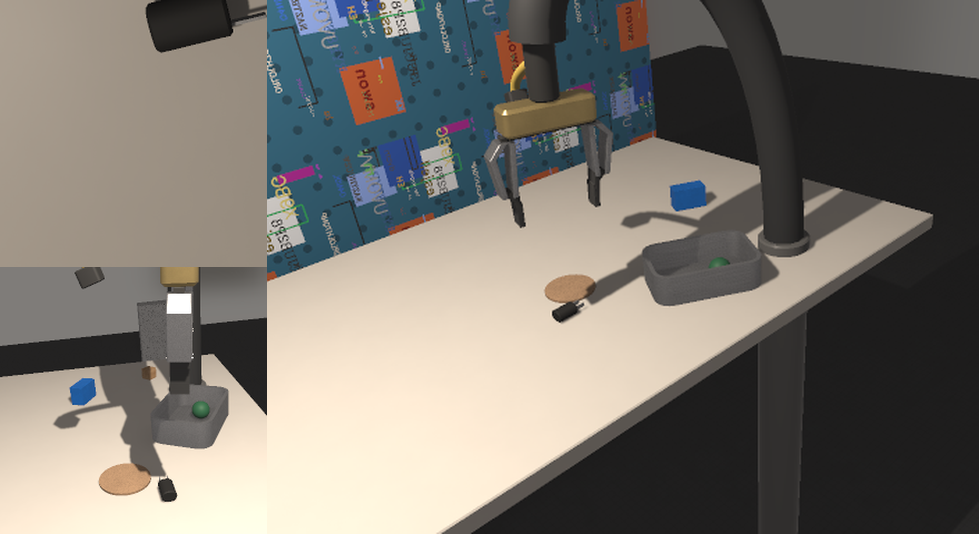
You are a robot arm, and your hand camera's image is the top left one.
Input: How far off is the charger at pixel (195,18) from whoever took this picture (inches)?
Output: 11.9in or so.
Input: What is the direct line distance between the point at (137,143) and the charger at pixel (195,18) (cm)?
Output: Close to 7.7cm.
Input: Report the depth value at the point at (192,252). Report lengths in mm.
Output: Somewhere near 370mm.
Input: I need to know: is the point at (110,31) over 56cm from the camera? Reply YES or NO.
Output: NO.
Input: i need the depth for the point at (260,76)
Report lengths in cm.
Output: 32.8cm or so.
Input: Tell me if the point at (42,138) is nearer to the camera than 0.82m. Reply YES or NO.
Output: YES.
